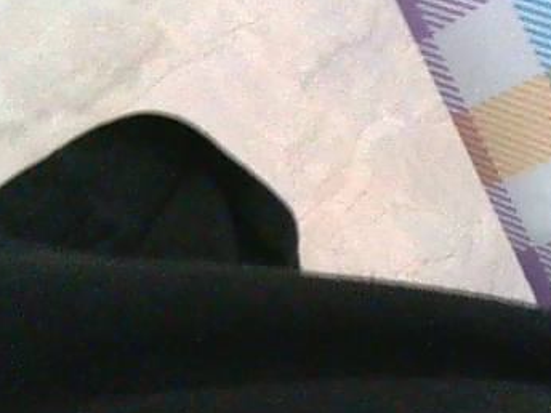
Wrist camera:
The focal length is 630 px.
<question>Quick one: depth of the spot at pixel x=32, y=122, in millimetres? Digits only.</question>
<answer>302</answer>
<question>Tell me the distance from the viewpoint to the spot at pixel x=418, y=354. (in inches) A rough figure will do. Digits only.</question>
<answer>4</answer>
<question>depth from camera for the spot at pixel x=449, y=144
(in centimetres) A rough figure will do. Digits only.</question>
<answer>60</answer>
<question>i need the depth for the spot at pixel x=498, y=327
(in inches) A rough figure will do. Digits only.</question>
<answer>3</answer>
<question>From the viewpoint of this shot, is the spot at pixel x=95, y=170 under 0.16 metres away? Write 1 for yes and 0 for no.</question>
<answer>0</answer>
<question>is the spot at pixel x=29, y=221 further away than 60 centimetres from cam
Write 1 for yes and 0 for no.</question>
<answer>0</answer>
